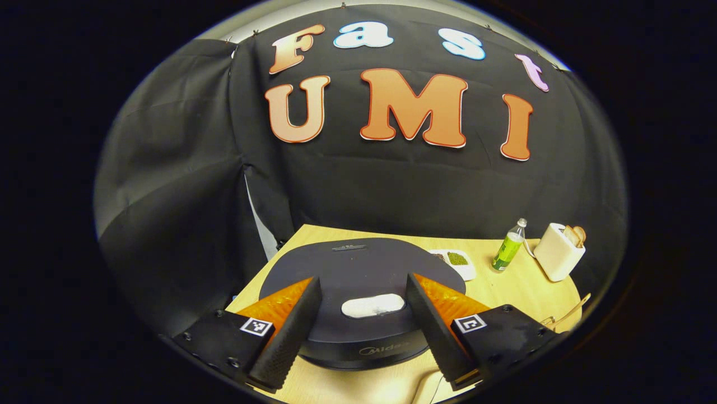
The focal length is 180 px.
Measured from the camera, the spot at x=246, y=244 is 876 millimeters away.
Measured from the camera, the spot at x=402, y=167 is 591 millimeters away.
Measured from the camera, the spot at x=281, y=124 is 651 millimeters away.
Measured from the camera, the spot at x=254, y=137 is 733 millimeters away.
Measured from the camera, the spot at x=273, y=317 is 79 millimeters away.
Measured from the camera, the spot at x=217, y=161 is 615 millimeters away.
